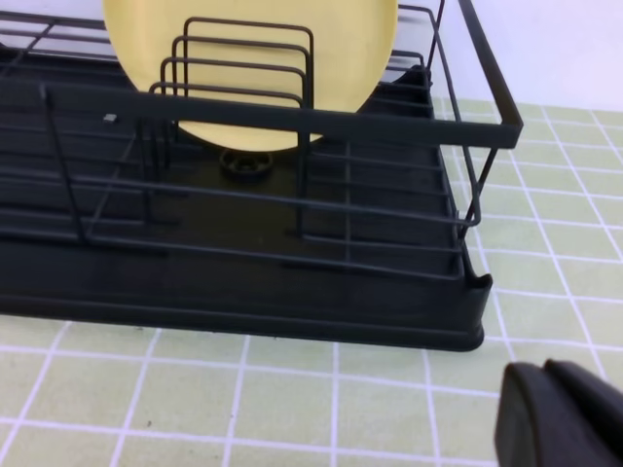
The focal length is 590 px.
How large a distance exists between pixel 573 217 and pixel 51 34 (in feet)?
1.599

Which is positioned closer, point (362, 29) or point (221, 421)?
point (221, 421)

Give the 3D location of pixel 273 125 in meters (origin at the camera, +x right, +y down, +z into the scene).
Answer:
(-0.014, -0.060, 0.286)

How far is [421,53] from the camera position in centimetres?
58.0

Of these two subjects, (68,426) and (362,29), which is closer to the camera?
(68,426)

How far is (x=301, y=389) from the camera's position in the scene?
0.313m

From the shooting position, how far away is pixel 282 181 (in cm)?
43.2

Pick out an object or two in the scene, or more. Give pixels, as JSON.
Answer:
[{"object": "wire dividers", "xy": [244, 68]}]

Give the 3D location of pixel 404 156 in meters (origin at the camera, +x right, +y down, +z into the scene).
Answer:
(0.082, -0.075, 0.471)

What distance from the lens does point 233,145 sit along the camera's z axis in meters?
0.416

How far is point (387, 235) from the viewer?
0.396 meters

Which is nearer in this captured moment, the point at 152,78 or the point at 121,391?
the point at 121,391

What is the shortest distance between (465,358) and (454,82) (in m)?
0.347

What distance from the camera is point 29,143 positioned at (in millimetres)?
442

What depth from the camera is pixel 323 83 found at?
0.436 m

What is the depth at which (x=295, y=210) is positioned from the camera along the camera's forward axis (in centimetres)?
40.6

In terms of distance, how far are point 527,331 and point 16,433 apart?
0.936ft

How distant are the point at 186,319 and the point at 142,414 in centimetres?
6.1
